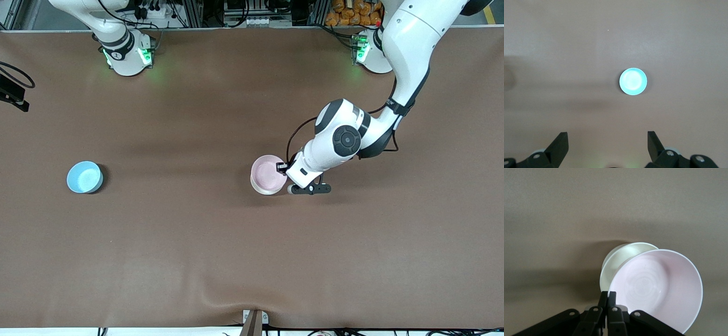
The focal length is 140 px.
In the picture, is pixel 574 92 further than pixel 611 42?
Yes

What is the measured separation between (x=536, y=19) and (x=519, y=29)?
88 millimetres

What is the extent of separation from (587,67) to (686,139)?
0.601 m

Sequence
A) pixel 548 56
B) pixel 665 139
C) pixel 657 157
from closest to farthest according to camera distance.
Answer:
pixel 657 157, pixel 548 56, pixel 665 139

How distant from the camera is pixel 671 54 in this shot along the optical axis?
60.4cm

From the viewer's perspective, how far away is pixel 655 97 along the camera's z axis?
2.092 ft

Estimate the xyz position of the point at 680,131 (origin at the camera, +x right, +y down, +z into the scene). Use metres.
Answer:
(0.314, 0.230, 0.664)

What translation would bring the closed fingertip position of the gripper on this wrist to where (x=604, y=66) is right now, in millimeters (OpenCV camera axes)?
(-46, -142, 452)

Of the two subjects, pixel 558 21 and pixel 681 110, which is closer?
pixel 558 21

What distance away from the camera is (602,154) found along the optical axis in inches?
27.16

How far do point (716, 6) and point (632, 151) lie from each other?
76.4 centimetres

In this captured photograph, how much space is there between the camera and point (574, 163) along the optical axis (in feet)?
2.295

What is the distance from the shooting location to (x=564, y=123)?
663mm

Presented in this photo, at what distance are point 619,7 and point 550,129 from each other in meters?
0.658

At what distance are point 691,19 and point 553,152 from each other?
68.7 centimetres

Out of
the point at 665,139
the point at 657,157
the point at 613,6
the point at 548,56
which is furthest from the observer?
the point at 665,139

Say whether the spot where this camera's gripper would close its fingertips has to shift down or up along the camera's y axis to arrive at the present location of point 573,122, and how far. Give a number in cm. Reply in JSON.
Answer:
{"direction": "down", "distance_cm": 12.9}

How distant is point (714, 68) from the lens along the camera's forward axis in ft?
2.007

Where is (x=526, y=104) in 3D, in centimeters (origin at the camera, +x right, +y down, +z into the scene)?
(-43.7, 9.8, 64.9)

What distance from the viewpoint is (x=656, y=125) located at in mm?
660

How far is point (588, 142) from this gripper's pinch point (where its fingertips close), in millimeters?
580

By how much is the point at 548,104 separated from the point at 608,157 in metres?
0.402

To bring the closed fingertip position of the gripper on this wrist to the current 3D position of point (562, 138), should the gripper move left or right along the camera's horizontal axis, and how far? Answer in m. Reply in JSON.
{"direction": "left", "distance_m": 0.045}

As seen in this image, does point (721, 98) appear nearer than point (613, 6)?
No

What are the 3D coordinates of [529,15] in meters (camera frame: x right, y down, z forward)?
(-0.378, -0.301, 0.582)

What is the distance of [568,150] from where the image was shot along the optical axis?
0.687 meters

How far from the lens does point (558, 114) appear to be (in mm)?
657
